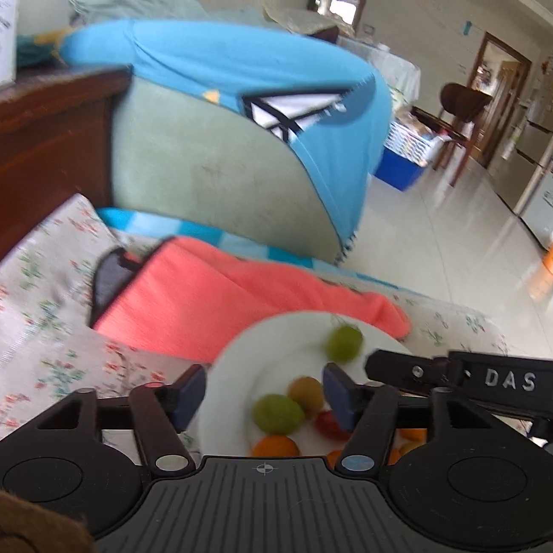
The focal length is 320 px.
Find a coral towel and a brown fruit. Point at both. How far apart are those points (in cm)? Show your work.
Coral towel: at (223, 306), depth ≈ 25.4 cm
Brown fruit: at (306, 391), depth ≈ 20.9 cm
Gap in the image plane ≈ 8.4 cm
Depth gap = 25.4 − 20.9 = 4.5 cm
Total distance = √(gap in the image plane² + depth gap²) = √(8.4² + 4.5²) = 9.5 cm
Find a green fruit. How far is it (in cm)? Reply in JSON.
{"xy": [278, 412], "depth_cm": 19.4}
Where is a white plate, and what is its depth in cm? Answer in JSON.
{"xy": [248, 353], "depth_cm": 23.5}
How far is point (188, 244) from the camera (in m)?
0.30
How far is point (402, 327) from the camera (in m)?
0.30
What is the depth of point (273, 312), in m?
0.27
